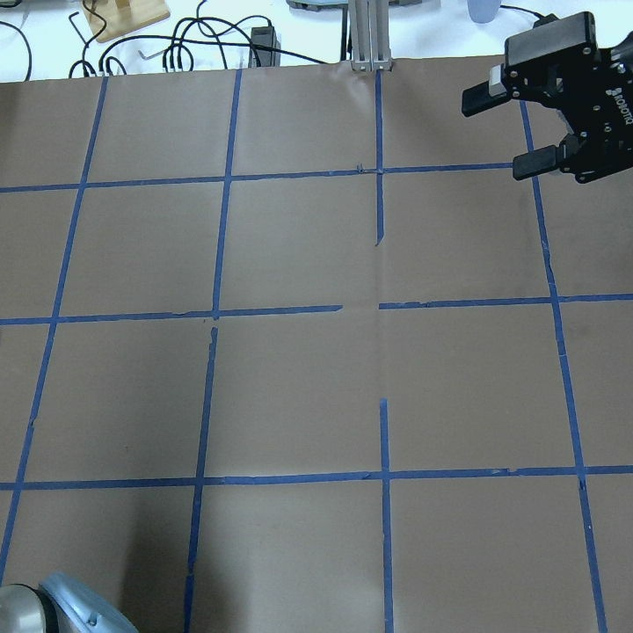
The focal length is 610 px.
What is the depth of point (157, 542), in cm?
76.8
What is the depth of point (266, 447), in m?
0.805
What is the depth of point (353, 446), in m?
0.801
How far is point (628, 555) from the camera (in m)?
0.733
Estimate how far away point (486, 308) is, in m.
0.870
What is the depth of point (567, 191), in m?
0.947
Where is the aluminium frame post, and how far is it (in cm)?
(370, 19), 97.4 cm
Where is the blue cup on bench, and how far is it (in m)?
(482, 11), 1.190 m
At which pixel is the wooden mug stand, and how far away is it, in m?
(120, 16), 1.259 m
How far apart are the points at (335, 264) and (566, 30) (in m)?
0.562
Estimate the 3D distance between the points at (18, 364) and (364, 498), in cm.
52.9
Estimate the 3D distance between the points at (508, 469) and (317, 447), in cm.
24.6
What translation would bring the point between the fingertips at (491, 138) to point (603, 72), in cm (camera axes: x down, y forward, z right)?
-1.8, -8.9, 5.7
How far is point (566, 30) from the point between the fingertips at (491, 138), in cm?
11.6
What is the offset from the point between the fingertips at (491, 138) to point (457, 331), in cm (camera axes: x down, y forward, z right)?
16.6, 36.3, 2.5
